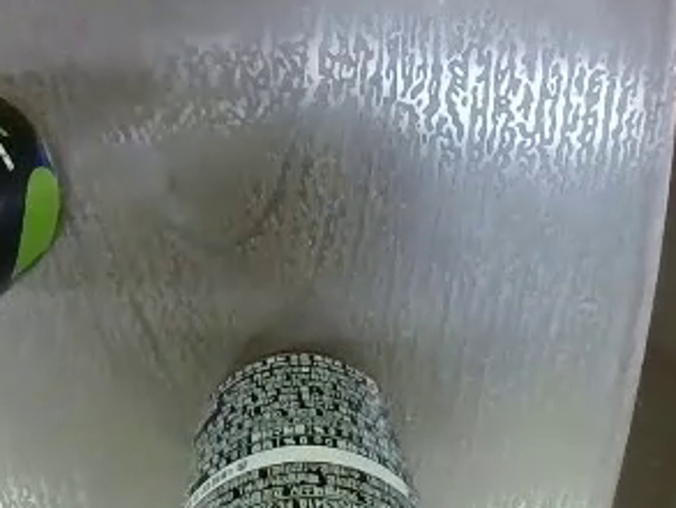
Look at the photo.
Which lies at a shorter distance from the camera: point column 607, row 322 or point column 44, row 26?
point column 44, row 26
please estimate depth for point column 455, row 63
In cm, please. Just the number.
19.3
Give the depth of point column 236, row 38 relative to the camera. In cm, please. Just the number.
18.9
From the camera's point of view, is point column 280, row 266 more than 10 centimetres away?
Yes.
